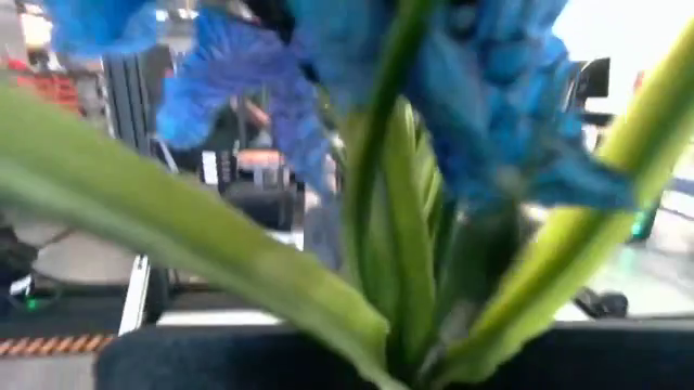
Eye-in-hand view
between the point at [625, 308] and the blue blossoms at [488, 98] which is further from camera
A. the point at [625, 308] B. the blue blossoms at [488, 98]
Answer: A
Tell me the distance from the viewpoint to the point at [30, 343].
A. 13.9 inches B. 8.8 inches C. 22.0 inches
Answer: C
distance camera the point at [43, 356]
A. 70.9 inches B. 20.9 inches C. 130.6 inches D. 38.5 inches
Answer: B
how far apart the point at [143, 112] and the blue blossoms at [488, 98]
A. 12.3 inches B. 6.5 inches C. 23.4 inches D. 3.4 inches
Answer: C
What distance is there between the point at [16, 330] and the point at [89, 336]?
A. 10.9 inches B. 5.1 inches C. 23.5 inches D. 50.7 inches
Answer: B
